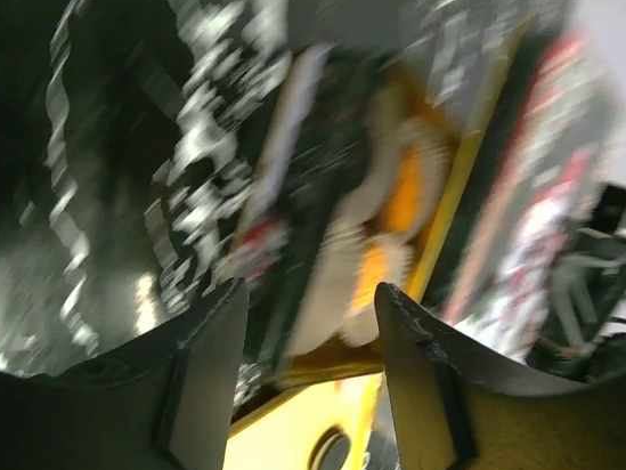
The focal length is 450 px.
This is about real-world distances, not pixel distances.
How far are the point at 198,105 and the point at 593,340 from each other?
0.286 m

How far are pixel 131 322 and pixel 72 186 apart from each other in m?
0.066

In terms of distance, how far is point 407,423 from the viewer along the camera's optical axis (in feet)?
0.323

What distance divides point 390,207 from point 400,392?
20.8cm

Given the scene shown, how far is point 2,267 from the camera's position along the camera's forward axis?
0.150 metres

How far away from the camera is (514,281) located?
0.644 ft

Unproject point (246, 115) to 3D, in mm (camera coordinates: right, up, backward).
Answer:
(-31, 57, -212)

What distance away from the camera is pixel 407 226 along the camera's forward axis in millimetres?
321

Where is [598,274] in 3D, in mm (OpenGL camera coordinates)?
(190, -26, -292)

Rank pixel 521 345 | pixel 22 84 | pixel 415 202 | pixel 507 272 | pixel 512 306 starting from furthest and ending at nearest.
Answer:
1. pixel 415 202
2. pixel 521 345
3. pixel 512 306
4. pixel 507 272
5. pixel 22 84

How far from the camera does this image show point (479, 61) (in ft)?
1.306

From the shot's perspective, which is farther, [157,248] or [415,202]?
[415,202]

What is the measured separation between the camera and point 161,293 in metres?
0.203

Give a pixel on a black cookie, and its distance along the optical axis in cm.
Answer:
[328,455], 36.0 cm

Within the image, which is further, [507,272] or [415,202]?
[415,202]

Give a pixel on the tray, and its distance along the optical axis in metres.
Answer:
[282,459], 0.324 metres

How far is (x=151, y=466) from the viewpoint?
0.065m

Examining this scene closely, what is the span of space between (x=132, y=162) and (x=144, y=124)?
15 millimetres

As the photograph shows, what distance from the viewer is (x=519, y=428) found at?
0.158ft
